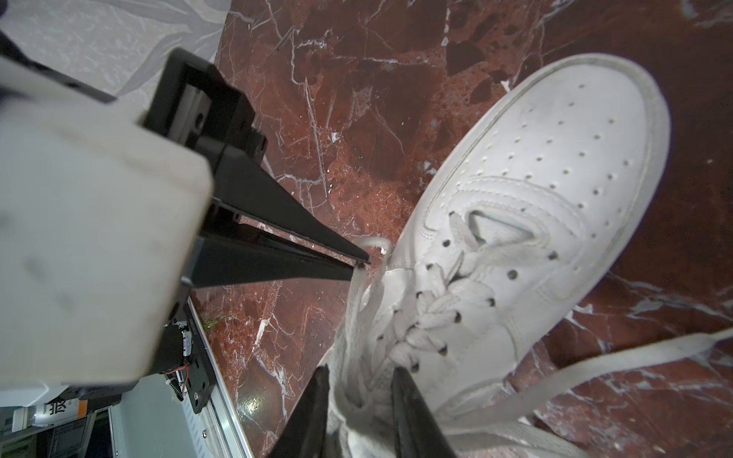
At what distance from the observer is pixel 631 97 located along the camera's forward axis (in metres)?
0.097

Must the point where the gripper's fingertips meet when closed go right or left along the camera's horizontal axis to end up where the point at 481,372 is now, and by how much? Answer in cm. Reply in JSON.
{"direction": "right", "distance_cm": 5.1}

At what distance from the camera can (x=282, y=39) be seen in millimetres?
336

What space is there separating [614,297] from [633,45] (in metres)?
0.123

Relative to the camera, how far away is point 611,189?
0.095 meters

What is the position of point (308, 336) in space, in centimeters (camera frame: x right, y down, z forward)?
(-5.1, 10.2, 26.6)

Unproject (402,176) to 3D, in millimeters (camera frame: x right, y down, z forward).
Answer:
(37, -42, 212)

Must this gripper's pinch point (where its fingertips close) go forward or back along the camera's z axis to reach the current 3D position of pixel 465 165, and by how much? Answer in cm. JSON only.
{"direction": "forward", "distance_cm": 4.0}

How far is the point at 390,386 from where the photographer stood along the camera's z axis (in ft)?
0.319

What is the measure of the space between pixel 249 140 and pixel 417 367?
0.133 m

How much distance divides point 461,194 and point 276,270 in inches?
3.57

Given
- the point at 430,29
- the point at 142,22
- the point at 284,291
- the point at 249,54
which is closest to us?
the point at 430,29

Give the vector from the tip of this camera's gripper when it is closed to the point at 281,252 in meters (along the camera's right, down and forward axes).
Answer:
(-0.032, -0.042, 0.018)

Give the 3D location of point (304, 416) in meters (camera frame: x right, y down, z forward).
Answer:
(-0.014, 0.047, 0.069)

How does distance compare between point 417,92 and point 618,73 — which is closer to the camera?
point 618,73

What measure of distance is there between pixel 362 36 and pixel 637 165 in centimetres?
24.1

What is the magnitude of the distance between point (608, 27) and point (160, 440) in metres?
0.769

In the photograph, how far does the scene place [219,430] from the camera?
0.357 m

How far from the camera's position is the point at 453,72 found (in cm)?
19.3

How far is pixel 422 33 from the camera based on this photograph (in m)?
0.212

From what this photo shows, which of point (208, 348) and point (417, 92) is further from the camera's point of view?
point (208, 348)

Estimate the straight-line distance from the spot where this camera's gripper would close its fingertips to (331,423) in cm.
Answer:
2.3

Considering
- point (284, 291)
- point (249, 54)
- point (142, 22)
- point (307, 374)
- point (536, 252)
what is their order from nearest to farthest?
1. point (536, 252)
2. point (307, 374)
3. point (284, 291)
4. point (249, 54)
5. point (142, 22)

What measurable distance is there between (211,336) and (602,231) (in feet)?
1.504

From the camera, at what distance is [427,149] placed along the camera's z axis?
20.1cm

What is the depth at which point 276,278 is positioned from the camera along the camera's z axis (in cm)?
11.3

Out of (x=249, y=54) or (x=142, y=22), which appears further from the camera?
(x=142, y=22)
